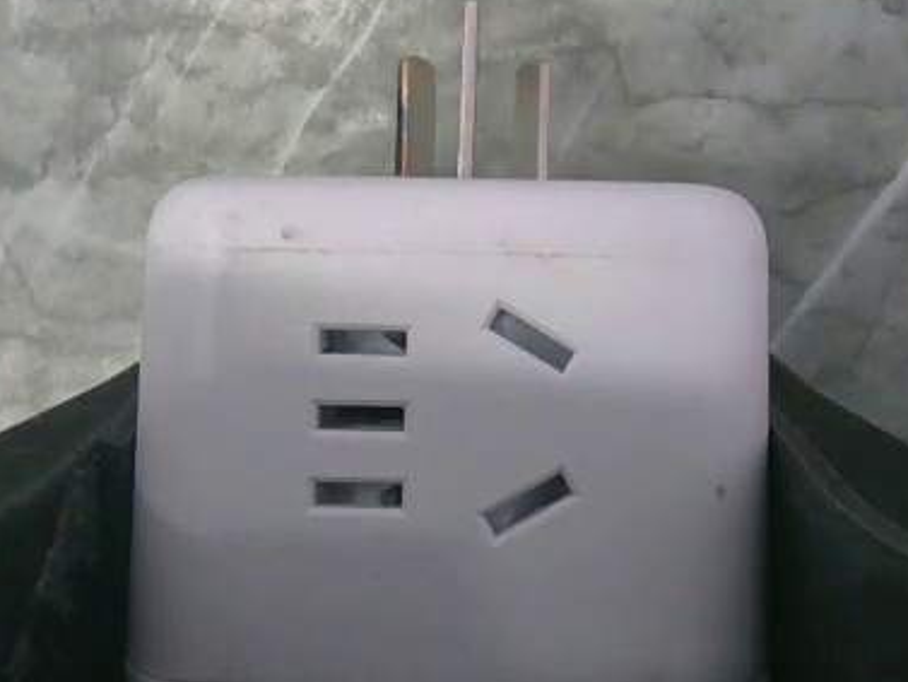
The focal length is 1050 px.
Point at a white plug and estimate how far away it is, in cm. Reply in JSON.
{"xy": [454, 420], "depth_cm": 9.1}
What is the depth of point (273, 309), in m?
0.092
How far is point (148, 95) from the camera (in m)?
0.155
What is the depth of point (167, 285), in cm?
9.3
